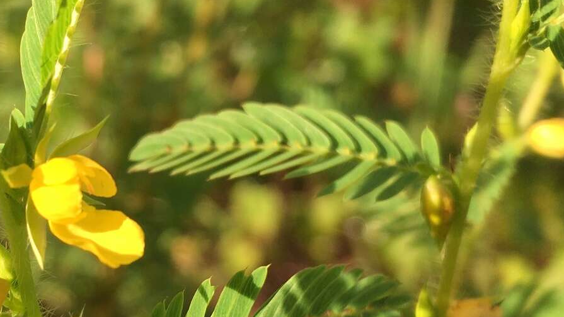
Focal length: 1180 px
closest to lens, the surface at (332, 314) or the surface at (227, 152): the surface at (332, 314)
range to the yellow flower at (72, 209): 124 millimetres
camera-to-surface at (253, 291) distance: 139 millimetres
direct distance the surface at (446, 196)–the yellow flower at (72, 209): 49 millimetres
